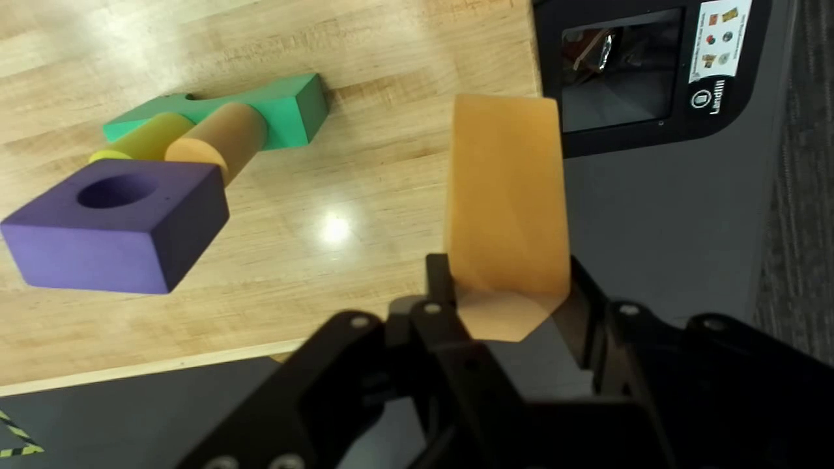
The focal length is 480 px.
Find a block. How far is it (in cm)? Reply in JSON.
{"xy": [508, 188], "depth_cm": 16.6}
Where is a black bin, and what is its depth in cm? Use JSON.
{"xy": [672, 117], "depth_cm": 89.5}
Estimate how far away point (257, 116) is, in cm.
33.5
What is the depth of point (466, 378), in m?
0.091
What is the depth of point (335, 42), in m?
0.392
